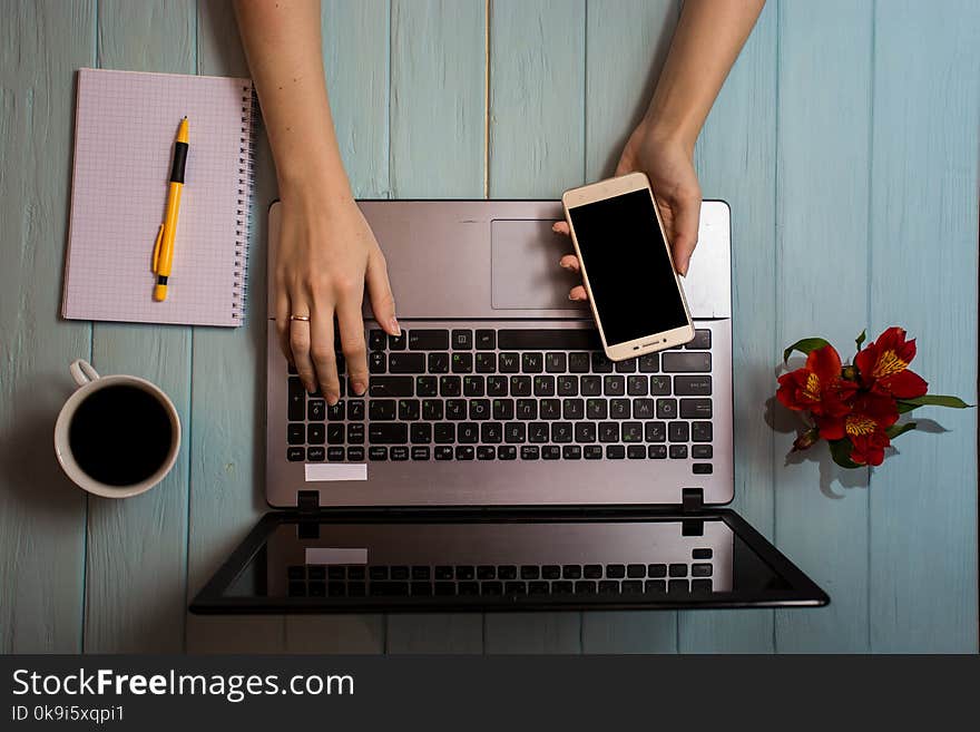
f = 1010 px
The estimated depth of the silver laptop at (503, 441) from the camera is 821 millimetres.
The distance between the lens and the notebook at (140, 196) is 835 millimetres.
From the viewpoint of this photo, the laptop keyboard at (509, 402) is 824 millimetres away.
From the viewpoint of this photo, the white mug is 776 millimetres away.
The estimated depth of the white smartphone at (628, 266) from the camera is 805 millimetres.
